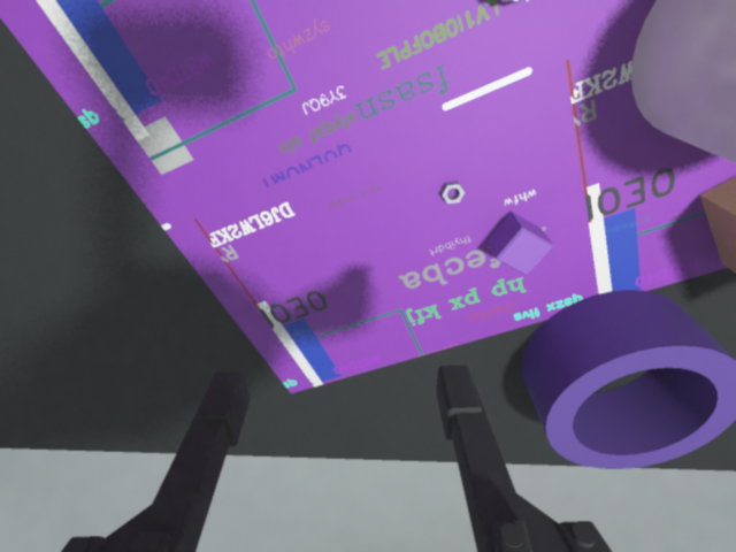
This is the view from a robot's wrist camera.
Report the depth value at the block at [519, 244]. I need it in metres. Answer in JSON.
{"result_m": 0.201}

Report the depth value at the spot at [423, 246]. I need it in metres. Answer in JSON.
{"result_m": 0.227}

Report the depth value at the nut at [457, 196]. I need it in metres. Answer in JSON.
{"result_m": 0.207}

